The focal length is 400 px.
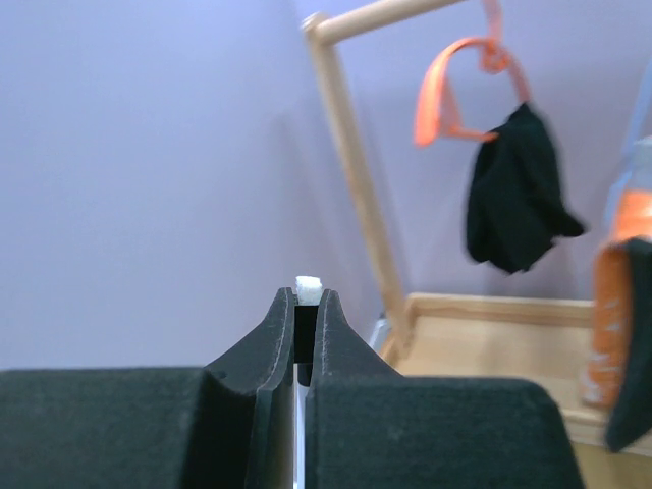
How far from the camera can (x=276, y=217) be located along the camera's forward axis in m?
0.575

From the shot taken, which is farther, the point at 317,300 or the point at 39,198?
the point at 39,198

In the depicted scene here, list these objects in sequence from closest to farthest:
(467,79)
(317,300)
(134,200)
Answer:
(317,300), (134,200), (467,79)

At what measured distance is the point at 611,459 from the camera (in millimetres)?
498

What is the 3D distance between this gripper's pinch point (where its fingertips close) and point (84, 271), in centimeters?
27.4

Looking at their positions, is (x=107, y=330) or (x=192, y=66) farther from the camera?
(x=192, y=66)

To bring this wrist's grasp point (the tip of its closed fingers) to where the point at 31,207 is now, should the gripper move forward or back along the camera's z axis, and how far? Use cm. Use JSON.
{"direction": "forward", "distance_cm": 15.5}

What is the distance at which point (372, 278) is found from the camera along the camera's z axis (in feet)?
2.821

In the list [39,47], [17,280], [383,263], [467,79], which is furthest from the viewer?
[383,263]

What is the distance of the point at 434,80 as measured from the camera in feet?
0.982

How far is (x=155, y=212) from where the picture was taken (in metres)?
0.400

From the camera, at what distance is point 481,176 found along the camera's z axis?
443mm

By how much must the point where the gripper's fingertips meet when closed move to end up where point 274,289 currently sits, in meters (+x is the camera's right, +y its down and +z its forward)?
(-0.070, 0.038, 0.413)

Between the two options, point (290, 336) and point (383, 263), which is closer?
point (290, 336)

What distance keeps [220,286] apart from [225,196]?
0.363ft

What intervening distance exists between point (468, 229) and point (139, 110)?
1.256 ft

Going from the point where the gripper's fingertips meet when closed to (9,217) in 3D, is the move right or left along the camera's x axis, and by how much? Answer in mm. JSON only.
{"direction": "left", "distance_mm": 229}

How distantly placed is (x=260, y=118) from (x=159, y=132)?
0.578 feet

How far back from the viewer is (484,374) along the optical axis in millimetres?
663

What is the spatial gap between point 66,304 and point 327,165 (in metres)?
0.485

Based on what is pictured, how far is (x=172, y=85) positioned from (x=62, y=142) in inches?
5.61

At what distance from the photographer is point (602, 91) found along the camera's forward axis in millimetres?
529

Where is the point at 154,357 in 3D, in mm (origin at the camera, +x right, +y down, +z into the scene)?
(-172, 106, 391)

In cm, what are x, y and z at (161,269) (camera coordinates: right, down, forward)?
(-16.9, 2.0, 40.3)

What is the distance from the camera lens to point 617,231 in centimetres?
37.1

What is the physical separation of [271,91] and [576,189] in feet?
1.617

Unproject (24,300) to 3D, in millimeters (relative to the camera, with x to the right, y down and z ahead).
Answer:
(-229, 38, 297)
